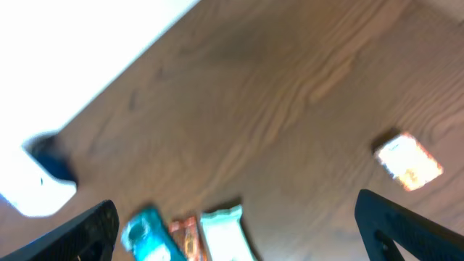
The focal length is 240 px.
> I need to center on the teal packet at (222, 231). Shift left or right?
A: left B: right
A
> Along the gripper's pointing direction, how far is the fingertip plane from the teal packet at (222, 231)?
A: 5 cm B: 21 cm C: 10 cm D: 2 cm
B
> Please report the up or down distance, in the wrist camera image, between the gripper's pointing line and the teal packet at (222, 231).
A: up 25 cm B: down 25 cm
B
